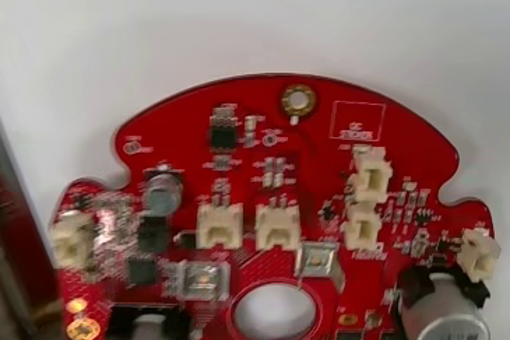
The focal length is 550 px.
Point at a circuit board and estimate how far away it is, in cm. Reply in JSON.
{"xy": [334, 195], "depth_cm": 10.9}
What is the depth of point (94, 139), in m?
0.113
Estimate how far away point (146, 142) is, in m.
0.101
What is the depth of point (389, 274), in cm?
12.0
